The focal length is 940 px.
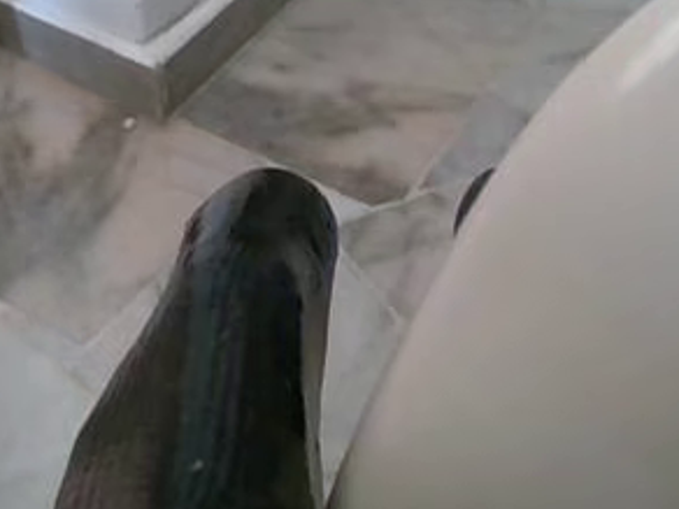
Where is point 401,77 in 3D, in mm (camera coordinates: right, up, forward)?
(78, 224, 1175)

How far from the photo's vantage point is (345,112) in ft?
3.71

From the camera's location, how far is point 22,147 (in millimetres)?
1062

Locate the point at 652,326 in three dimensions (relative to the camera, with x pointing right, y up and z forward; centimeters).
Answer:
(2.5, -0.6, 7.5)

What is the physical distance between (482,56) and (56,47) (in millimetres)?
537

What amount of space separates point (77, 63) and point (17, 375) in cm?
40.2

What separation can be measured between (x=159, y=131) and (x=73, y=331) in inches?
11.11

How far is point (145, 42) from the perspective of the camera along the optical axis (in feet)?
3.40

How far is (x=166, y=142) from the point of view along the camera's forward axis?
108.0cm

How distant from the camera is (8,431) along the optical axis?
0.86 meters

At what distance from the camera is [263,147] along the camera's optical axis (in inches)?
42.85

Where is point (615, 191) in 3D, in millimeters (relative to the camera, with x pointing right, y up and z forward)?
(22, 5, 75)

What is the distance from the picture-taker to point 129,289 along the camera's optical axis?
0.96 m

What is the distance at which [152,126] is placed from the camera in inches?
43.04

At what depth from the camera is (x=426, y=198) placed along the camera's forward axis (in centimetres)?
105.8
